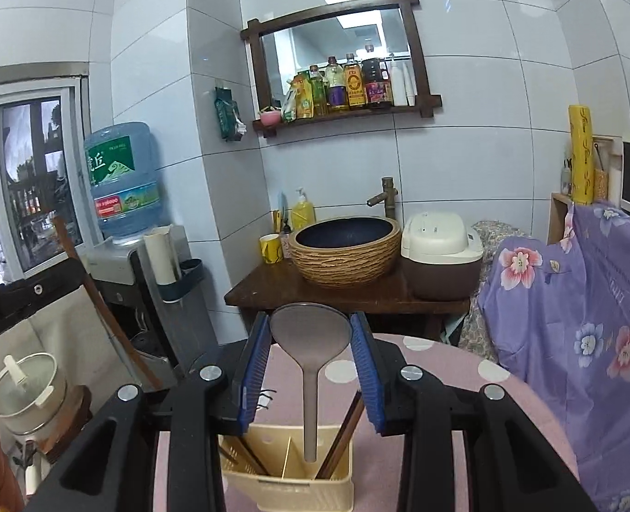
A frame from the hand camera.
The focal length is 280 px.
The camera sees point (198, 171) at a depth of 0.878 m.
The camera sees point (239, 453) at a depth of 0.271 m.
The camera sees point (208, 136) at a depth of 0.876 m.
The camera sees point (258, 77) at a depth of 1.055 m.
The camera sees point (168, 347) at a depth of 0.901 m.
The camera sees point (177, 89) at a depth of 0.780 m.
